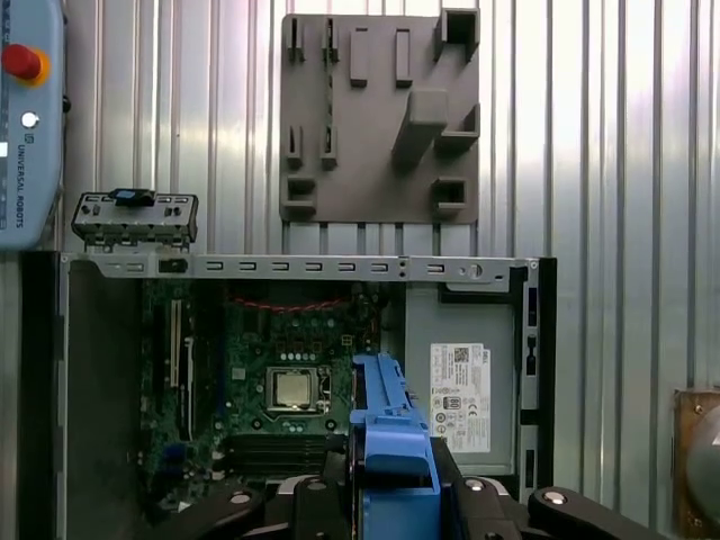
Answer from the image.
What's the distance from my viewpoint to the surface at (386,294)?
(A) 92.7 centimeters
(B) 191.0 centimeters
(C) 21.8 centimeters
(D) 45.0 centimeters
D

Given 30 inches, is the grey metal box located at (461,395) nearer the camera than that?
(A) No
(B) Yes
B

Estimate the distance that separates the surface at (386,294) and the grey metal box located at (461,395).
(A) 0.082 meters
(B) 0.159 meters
B

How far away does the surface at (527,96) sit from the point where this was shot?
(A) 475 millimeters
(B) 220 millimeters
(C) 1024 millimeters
A

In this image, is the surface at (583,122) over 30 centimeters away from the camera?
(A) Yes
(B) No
A

